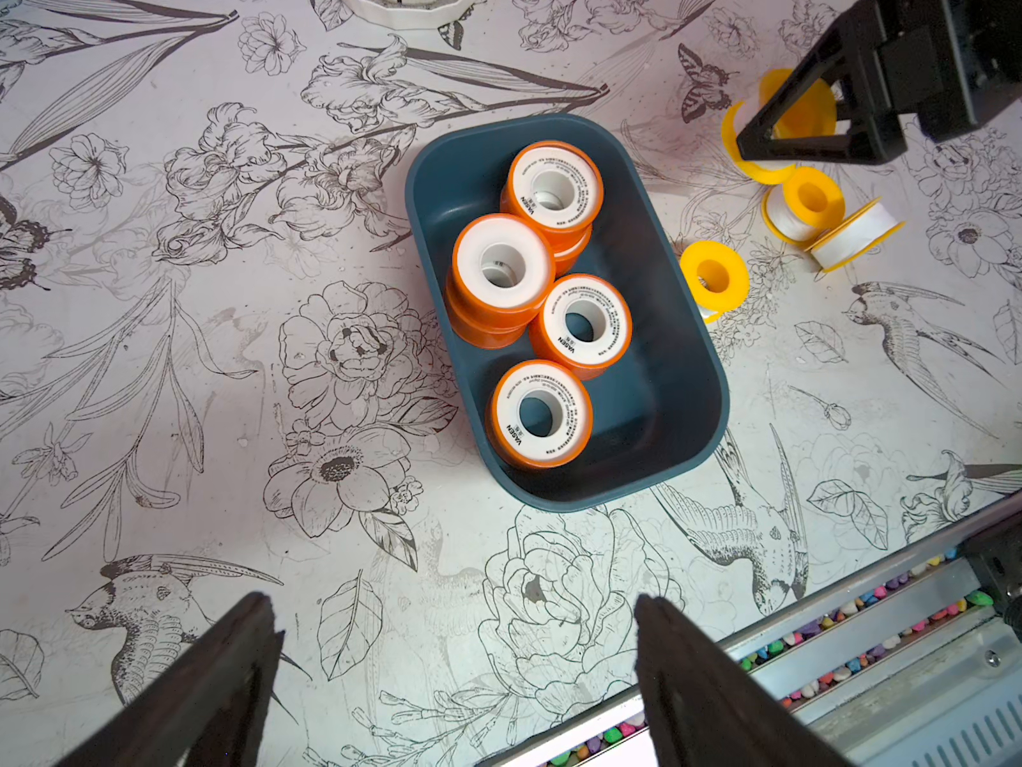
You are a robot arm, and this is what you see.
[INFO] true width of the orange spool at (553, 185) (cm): 7.0
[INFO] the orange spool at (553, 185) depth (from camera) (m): 0.323
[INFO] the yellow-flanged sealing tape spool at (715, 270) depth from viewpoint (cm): 34.6
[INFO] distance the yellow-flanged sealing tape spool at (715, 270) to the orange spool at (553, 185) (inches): 5.8
